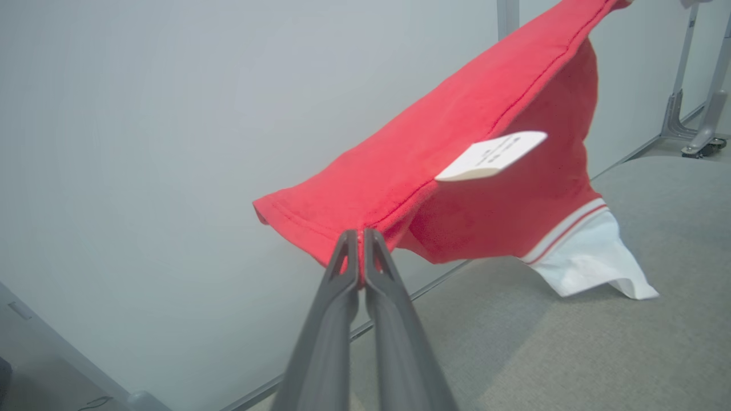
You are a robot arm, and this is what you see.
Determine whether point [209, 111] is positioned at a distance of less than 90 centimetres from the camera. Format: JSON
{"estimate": true}

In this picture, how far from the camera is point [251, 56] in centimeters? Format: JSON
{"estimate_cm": 37.1}

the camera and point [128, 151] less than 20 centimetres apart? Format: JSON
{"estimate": false}

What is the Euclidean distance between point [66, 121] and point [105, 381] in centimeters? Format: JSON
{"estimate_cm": 41.4}

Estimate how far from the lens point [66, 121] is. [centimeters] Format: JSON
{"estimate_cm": 30.2}

